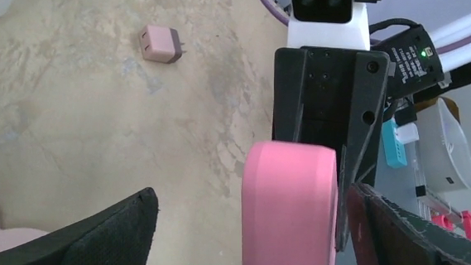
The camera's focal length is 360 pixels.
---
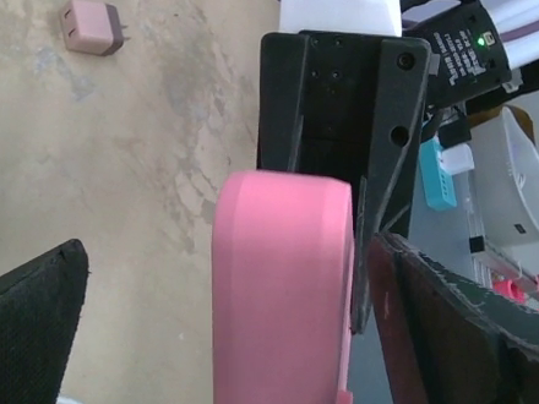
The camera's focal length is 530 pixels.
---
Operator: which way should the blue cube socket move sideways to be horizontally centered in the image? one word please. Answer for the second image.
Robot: Left.
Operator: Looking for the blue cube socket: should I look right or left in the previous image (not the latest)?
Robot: Right.
